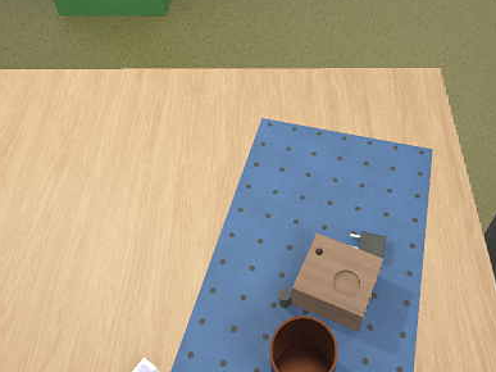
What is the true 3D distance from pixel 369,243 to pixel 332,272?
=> 9.3 cm
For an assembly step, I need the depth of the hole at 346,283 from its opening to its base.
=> 0.5 cm
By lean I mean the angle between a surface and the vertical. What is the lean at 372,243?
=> 90°
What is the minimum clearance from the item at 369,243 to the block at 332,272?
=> 1.4 cm
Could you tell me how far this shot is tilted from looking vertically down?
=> 33°
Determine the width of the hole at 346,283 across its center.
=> 3.6 cm
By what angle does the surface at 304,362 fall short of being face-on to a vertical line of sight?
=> 0°
